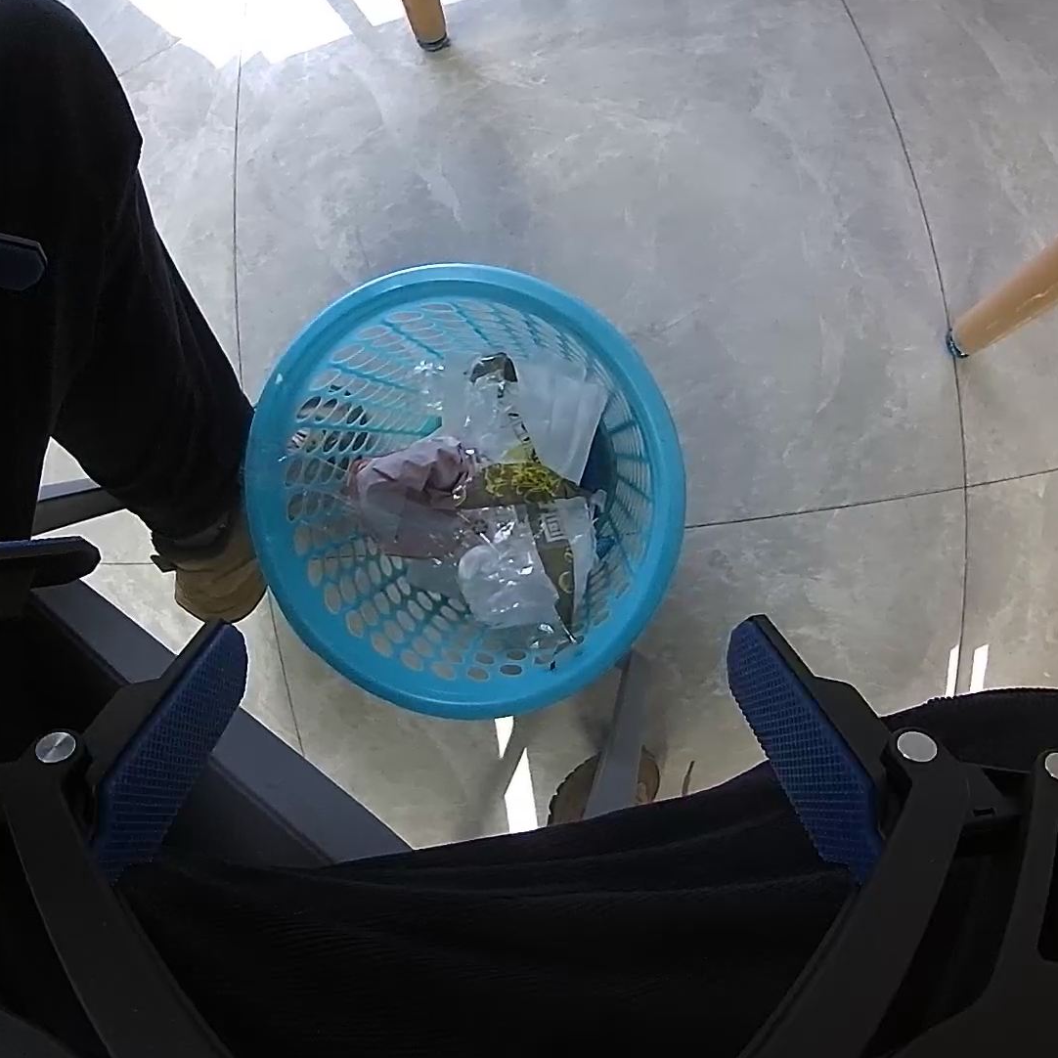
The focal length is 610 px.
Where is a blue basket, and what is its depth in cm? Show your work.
Pixel: (302, 551)
Opposite edges: (401, 272), (530, 709)
Apparent span = sqrt((530 - 401)^2 + (709 - 272)^2) = 456 px
True span ≈ 27.5 cm
Depth = focal length * true span / apparent span = 610 * 27.5 / 456 = 36.8 cm
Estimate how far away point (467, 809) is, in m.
0.635
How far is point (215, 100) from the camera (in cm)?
66.5
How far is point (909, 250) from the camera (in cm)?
48.6
